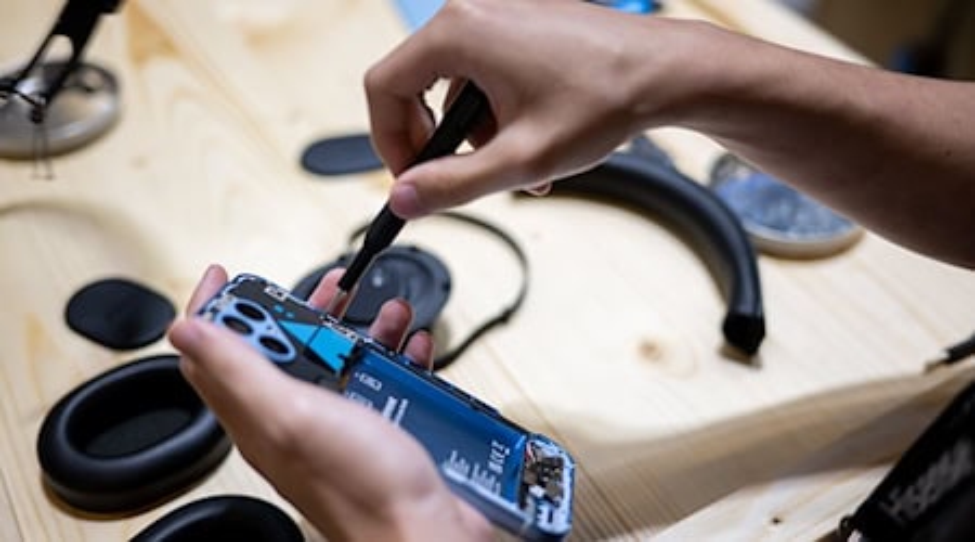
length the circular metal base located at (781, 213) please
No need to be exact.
9 cm.

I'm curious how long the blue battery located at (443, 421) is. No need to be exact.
9 cm.

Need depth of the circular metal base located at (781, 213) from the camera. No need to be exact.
89 cm.

